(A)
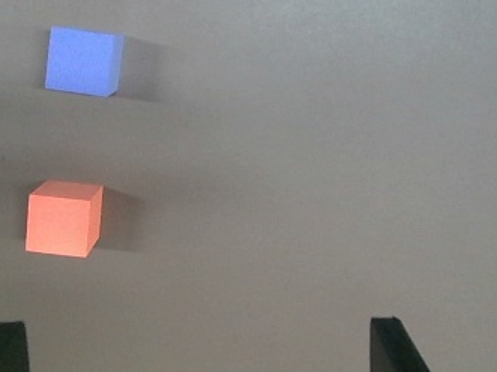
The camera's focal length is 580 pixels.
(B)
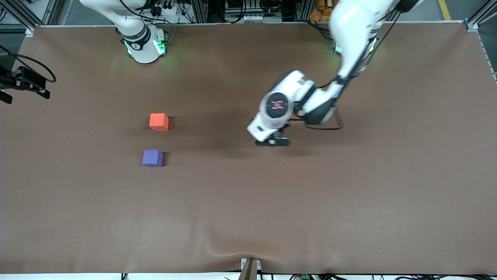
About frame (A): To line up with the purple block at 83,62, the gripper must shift left.
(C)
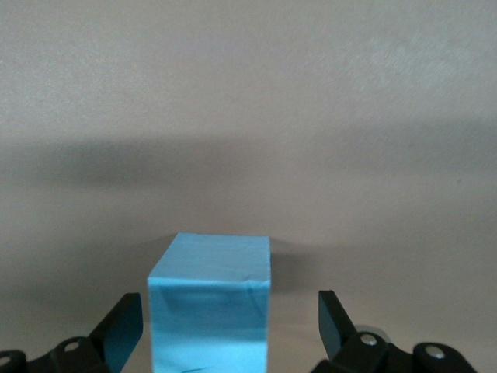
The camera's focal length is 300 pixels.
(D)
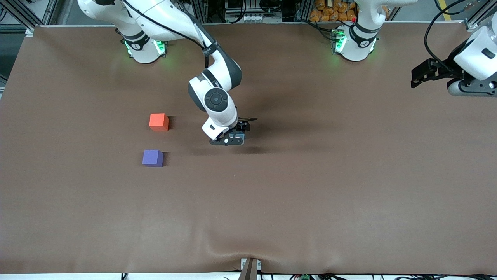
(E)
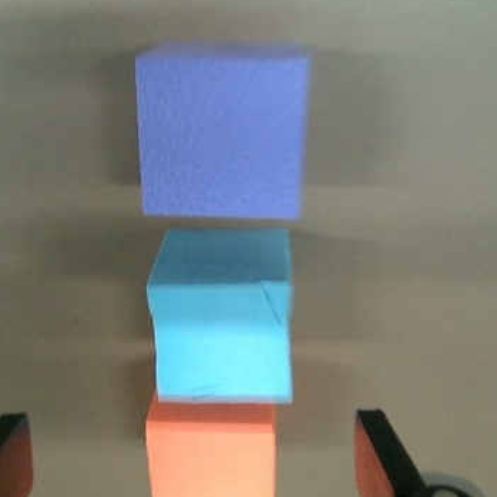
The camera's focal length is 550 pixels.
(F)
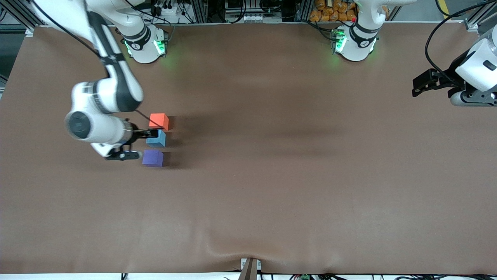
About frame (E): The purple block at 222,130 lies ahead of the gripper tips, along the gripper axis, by 0.05 metres.
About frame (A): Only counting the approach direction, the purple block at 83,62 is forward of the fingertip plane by 0.40 metres.
